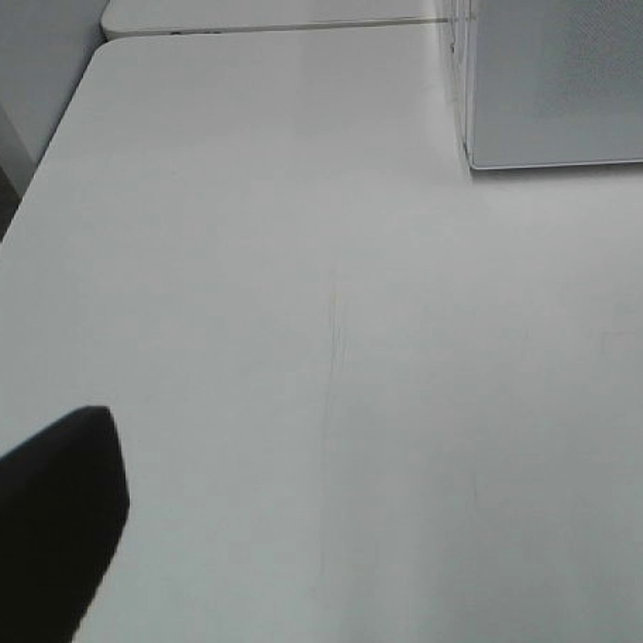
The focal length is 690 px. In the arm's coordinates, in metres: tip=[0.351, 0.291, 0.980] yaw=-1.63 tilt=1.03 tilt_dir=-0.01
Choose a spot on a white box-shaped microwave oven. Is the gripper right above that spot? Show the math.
White box-shaped microwave oven: pixel (585, 64)
Going straight down, the gripper lands: below the picture
Gap right in the picture ≈ 0.107 m
Gap up in the picture ≈ 0.342 m
Picture right, in the arm's axes = (cos(yaw), sin(yaw)) = (cos(-1.63), sin(-1.63)) = (-0.059, -0.998)
Picture up, in the arm's axes = (-sin(yaw), cos(yaw)) = (0.998, -0.059)
Move = gap right × picture right + gap up × picture up = 0.107 × (-0.059, -0.998) + 0.342 × (0.998, -0.059) = (0.335, -0.127) m
Target = tip + move = (0.351, 0.291) + (0.335, -0.127) = (0.686, 0.164) m
Length of the move = √(0.335² + (-0.127)²) = 0.358 m
Lined up (within 0.02 m)? 0.358 ≥ 0.02, so no
